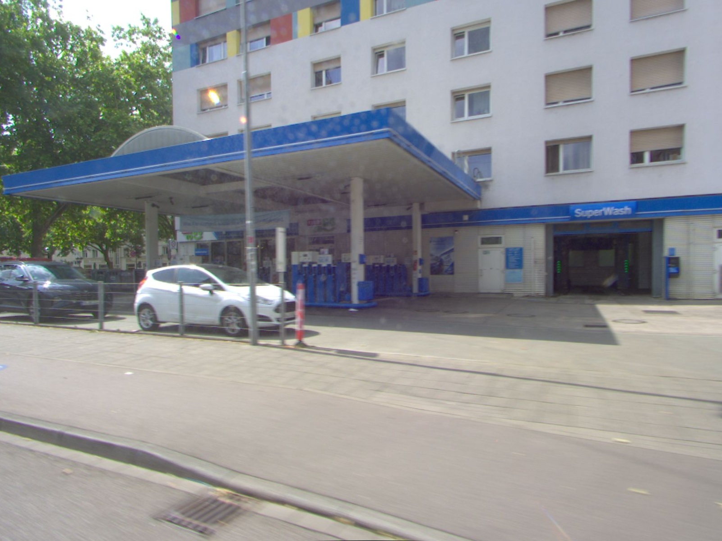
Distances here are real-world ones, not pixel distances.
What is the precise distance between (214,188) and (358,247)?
6.97 meters

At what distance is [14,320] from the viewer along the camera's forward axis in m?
12.1

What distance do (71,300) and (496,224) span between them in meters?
16.3

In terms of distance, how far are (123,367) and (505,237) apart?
17.0 meters

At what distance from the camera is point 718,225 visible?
16.6 meters

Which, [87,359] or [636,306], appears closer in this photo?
[87,359]

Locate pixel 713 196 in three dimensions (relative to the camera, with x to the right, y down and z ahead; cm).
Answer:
(1330, -268, 1654)

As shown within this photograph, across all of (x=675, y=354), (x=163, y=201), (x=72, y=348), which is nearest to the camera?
(x=675, y=354)

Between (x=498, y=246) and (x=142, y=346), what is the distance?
16.0 metres

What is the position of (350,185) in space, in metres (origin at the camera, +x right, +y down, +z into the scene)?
(-0.39, -3.03, 16.52)

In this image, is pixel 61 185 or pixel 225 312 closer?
pixel 225 312

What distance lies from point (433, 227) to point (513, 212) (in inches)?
147

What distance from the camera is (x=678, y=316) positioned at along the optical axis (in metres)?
12.6

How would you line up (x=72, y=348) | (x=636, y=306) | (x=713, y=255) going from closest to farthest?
(x=72, y=348) < (x=636, y=306) < (x=713, y=255)

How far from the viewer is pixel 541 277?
1935cm

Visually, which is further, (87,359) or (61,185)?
(61,185)

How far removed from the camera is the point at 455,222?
20.8 metres

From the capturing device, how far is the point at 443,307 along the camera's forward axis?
51.7 feet

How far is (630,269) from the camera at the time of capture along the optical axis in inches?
1032

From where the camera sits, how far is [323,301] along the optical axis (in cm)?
1571

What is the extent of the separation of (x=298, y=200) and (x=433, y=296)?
25.9 feet

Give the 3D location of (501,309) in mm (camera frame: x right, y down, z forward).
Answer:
(4714, 1260, 14786)

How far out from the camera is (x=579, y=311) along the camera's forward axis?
14.2 m
